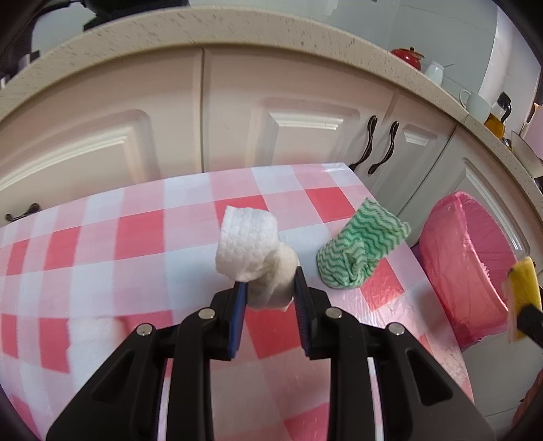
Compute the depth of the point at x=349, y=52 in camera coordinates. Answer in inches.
6.3 in
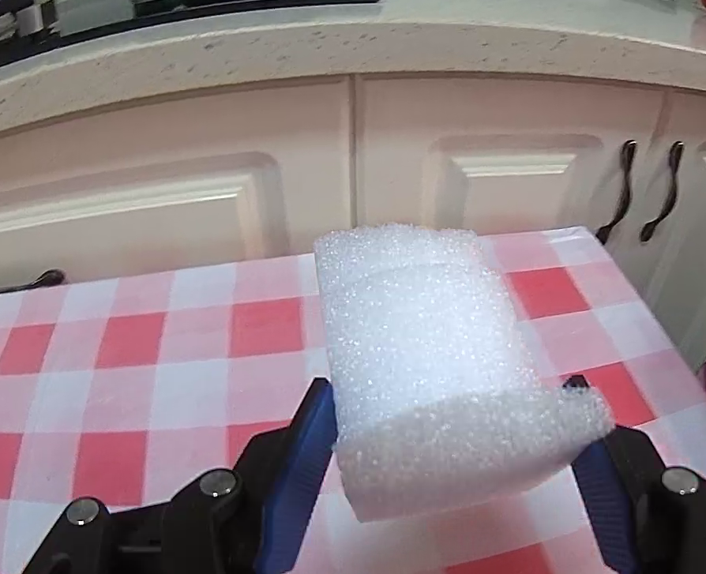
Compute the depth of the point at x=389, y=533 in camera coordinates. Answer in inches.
9.6 in
